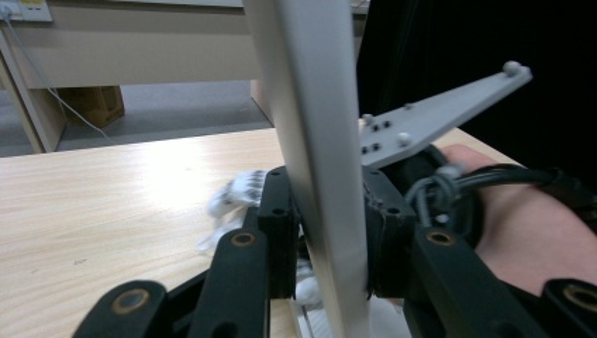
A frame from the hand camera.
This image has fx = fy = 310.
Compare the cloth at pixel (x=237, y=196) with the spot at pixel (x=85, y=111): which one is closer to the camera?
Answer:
The cloth at pixel (x=237, y=196).
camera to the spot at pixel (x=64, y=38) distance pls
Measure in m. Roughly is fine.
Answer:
1.24 m.
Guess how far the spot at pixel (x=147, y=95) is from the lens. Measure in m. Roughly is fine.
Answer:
2.18 m.
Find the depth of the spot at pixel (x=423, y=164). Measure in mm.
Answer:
144 mm.
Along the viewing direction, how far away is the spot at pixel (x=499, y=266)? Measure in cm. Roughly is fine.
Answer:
13 cm.
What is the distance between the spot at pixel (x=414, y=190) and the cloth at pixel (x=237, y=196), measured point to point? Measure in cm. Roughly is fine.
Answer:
18 cm.
